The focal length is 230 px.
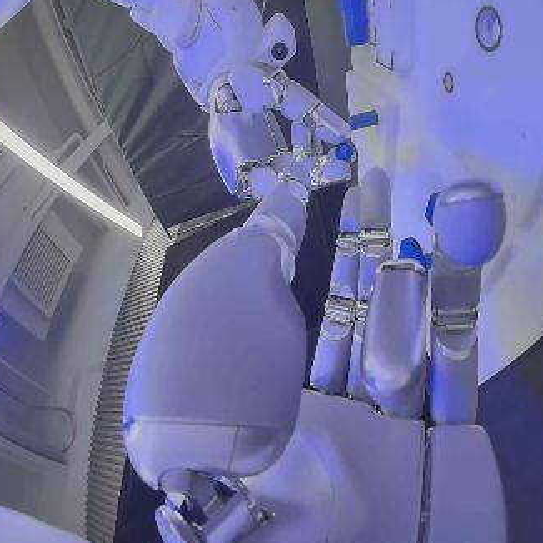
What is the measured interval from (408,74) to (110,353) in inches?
72.75

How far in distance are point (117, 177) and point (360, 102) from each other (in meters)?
3.09

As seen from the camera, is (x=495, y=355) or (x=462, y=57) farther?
(x=495, y=355)

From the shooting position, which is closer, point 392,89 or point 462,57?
point 462,57

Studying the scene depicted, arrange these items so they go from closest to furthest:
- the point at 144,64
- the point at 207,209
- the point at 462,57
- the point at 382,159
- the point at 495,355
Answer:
1. the point at 462,57
2. the point at 495,355
3. the point at 382,159
4. the point at 144,64
5. the point at 207,209

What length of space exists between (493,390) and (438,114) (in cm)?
20.4

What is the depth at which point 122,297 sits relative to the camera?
160.5cm

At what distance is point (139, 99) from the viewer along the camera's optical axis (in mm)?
954

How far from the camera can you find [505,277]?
0.338 feet

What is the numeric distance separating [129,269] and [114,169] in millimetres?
1376

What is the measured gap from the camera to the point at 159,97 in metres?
0.96

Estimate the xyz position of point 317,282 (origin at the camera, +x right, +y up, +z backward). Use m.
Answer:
(0.193, -0.037, -0.940)

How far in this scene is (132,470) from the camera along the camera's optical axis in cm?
83.8

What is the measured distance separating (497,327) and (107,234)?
317.9 cm

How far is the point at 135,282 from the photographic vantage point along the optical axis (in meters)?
1.59

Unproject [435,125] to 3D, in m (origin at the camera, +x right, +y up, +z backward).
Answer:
(0.140, 0.103, -0.146)

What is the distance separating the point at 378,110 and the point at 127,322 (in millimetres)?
1704

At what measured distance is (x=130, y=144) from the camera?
1118 mm

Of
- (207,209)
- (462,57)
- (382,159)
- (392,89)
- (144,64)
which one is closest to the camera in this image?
(462,57)

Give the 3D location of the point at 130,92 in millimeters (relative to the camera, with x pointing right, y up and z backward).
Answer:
(-762, 725, -930)

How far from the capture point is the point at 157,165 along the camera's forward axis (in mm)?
1220

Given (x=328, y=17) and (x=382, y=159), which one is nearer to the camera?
(x=382, y=159)

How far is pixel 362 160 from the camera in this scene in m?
0.34
